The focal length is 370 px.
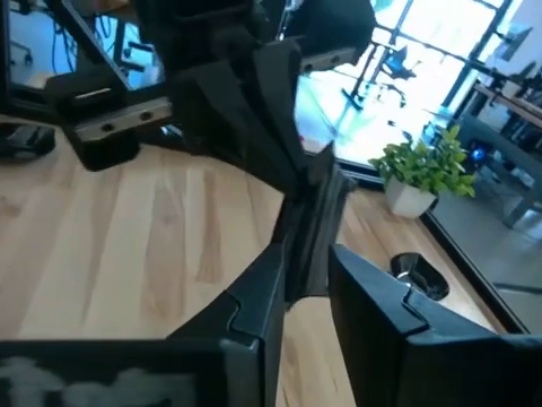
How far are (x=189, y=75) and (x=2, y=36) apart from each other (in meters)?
0.470

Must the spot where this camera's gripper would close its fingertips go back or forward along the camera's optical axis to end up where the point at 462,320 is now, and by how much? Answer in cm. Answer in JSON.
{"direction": "back", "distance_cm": 4.6}

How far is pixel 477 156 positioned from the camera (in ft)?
11.093

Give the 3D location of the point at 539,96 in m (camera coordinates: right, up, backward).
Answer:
(2.437, 0.968, -3.251)

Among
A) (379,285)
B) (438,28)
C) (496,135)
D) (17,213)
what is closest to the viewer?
(379,285)

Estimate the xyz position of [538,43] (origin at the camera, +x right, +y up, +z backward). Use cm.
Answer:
(258.4, 154.4, -345.7)

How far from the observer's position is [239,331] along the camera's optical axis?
60 mm

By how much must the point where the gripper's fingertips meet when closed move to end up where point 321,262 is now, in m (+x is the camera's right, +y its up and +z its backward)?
(0.007, -0.005, -0.035)

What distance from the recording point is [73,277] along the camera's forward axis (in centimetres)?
35.6

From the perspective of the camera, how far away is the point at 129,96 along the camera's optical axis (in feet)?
0.645

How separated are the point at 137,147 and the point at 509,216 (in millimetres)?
3531

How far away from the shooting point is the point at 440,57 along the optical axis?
4067mm

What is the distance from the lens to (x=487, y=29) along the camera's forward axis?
12.410 ft

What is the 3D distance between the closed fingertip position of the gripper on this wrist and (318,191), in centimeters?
5.6

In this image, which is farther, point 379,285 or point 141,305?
point 141,305

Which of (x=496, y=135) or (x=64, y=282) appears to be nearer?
(x=64, y=282)

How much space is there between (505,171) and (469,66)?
128.5 centimetres

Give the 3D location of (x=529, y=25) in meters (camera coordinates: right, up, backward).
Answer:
(2.530, 1.742, -3.504)

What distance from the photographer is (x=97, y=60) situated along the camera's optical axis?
520mm

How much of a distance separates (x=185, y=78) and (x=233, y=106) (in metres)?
0.026

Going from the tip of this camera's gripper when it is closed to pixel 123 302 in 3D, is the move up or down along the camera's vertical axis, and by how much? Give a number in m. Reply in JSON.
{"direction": "down", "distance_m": 0.075}

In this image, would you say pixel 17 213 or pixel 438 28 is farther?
pixel 438 28

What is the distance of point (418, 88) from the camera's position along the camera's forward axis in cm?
427.5

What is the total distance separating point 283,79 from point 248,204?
0.376 metres

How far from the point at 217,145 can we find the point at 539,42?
14.557 ft

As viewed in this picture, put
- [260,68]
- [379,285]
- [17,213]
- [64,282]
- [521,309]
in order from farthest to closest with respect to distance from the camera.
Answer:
1. [521,309]
2. [17,213]
3. [64,282]
4. [260,68]
5. [379,285]

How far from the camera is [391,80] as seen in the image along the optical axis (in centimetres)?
434.5
